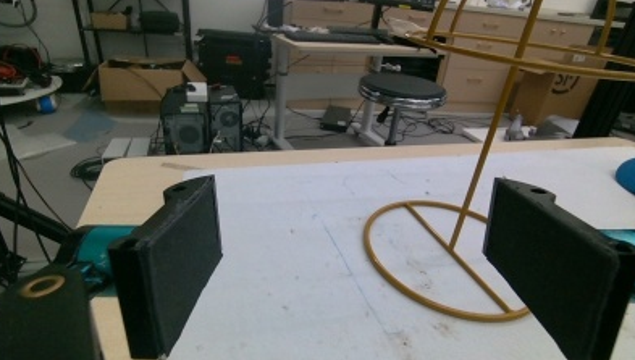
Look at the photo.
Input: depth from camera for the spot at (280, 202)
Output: 14.9in.
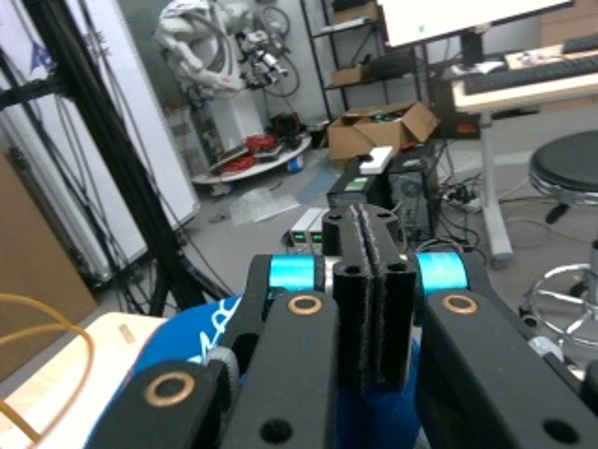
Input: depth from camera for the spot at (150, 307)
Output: 56.7in.
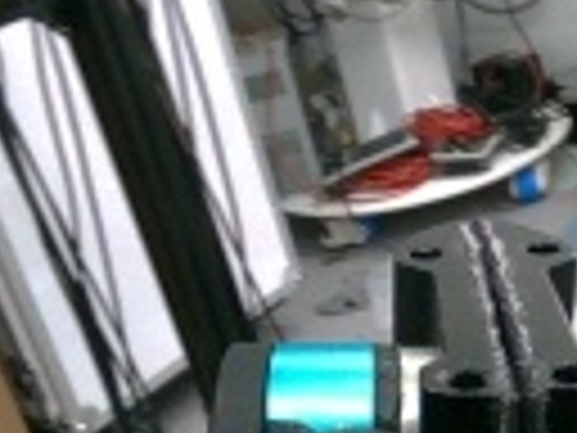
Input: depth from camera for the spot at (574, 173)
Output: 119.0in.
